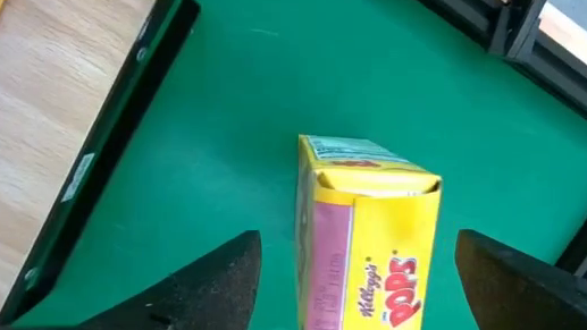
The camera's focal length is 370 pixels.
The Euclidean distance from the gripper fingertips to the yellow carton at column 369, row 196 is 1.6 centimeters.
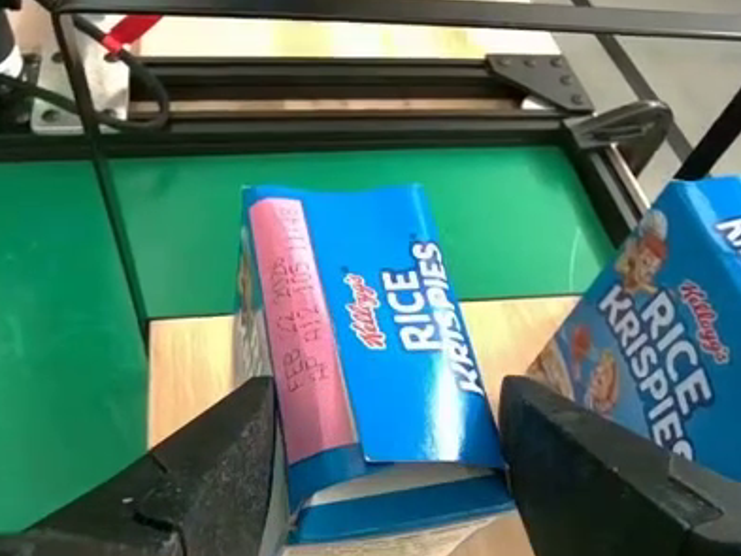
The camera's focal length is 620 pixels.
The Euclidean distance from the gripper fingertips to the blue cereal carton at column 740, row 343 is 7.9 centimeters.
